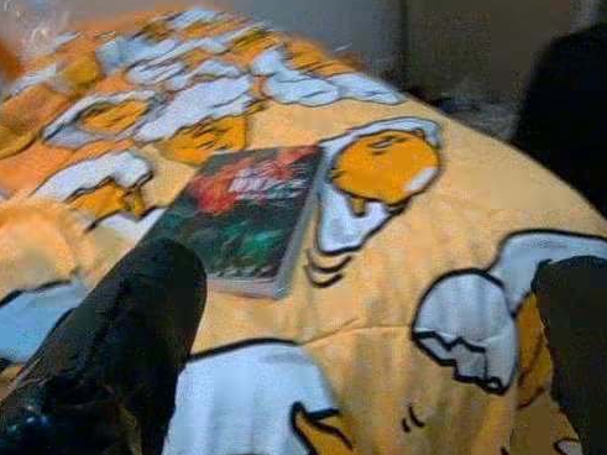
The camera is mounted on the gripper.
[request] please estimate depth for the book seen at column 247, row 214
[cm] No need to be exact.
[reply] 47cm
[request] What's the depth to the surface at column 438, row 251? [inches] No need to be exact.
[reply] 17in
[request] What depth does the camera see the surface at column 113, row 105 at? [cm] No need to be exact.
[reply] 80cm
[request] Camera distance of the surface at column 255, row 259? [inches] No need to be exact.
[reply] 16in
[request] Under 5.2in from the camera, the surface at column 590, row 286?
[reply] Yes
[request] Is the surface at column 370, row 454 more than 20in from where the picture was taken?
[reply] No
